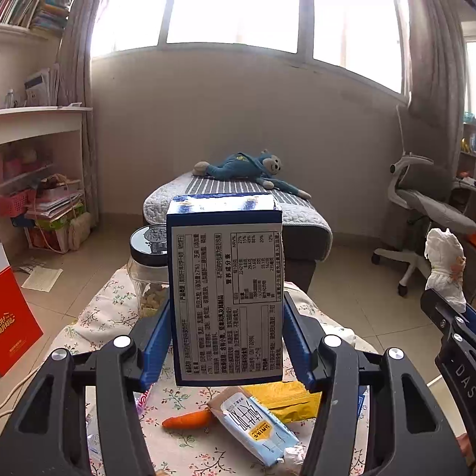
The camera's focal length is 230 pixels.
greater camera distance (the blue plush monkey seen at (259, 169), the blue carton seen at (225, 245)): the blue plush monkey
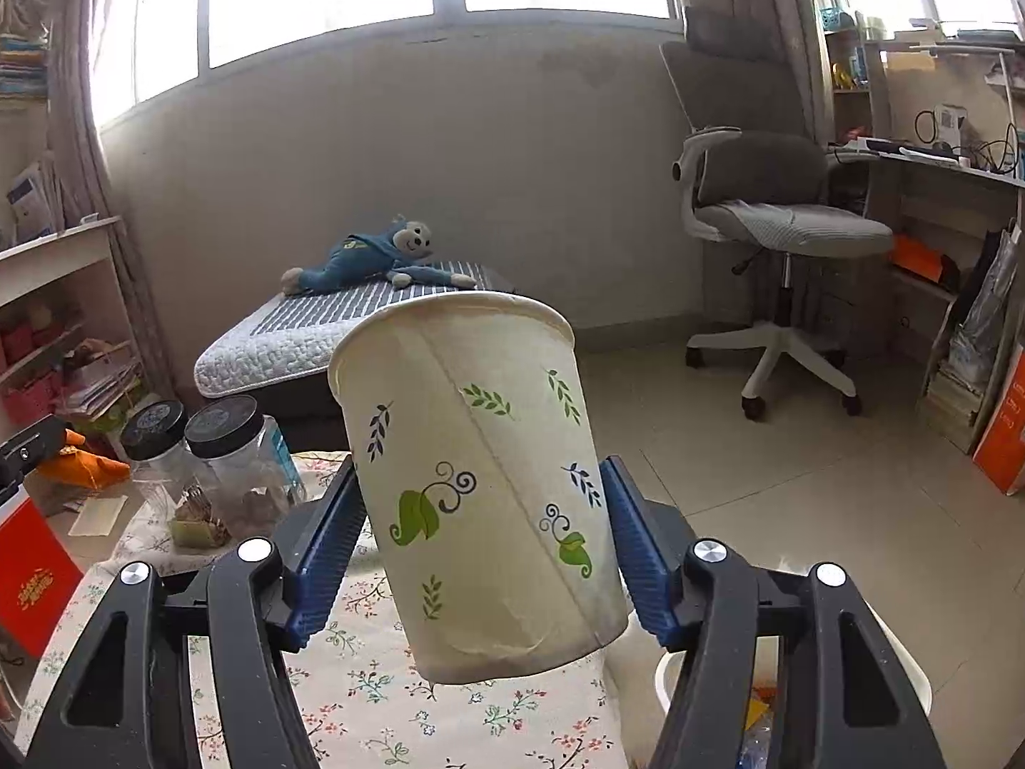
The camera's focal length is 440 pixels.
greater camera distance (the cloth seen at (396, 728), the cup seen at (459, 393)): the cloth
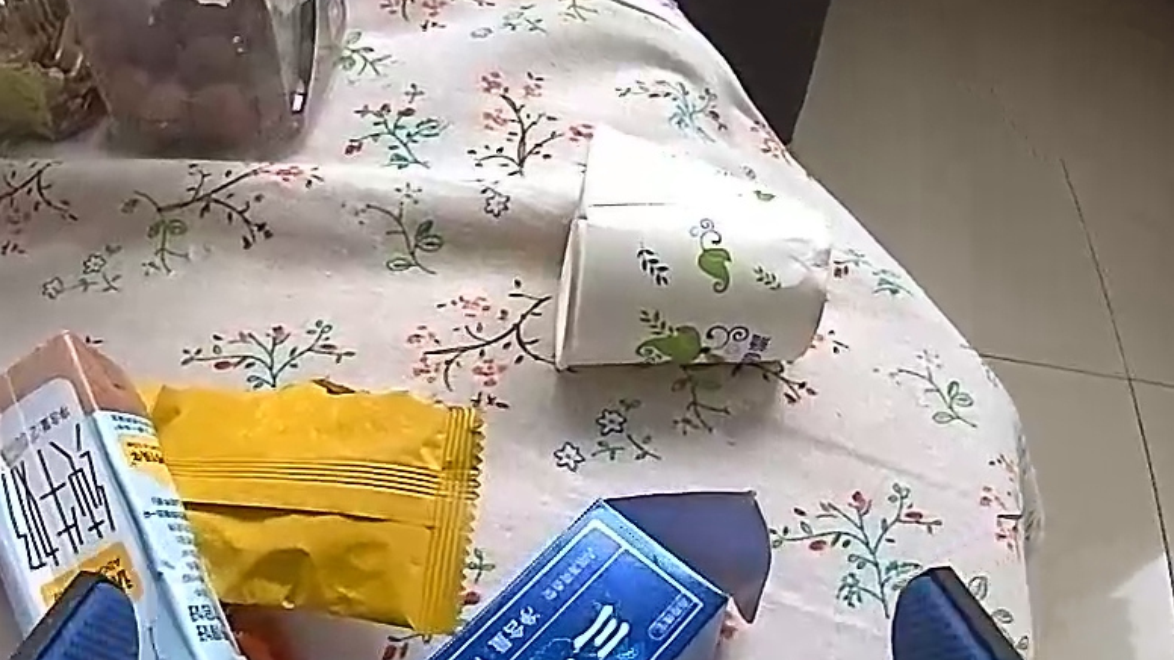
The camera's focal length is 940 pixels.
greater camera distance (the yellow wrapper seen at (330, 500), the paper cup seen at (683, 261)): the paper cup
